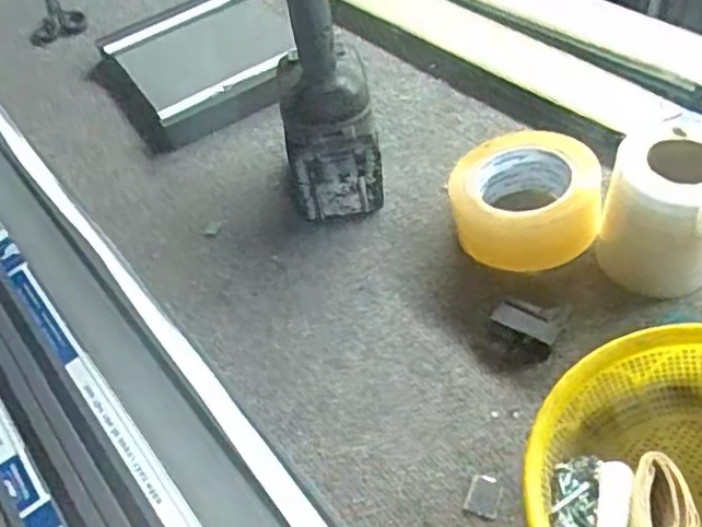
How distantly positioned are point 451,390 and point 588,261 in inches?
6.86

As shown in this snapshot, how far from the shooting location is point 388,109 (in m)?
0.728

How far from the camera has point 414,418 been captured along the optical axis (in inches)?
19.13

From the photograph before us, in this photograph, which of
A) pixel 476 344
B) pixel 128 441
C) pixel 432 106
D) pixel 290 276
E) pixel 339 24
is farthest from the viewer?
pixel 339 24

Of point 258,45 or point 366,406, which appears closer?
point 366,406

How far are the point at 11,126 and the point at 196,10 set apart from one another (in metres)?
0.295

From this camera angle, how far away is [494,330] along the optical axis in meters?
0.519

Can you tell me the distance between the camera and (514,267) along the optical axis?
558 mm

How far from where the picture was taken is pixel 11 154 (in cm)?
63.5

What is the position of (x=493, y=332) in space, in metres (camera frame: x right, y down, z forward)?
(0.108, 0.052, 0.519)

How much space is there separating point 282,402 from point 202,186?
257mm

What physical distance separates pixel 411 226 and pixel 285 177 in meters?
0.135

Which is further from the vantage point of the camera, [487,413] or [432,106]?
[432,106]

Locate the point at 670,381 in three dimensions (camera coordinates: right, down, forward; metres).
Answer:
(0.207, 0.076, 0.445)

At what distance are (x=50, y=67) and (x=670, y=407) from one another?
28.35 inches

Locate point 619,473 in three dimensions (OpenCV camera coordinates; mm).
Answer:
(158, 124, 406)

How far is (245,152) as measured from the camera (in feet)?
2.258

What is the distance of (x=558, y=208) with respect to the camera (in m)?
0.518

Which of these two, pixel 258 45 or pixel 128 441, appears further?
pixel 258 45

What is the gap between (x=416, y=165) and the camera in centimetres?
65.9

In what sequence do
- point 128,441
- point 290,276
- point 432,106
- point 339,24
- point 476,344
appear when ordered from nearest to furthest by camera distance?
1. point 128,441
2. point 476,344
3. point 290,276
4. point 432,106
5. point 339,24

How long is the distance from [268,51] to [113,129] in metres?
0.193

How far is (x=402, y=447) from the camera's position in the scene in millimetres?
471
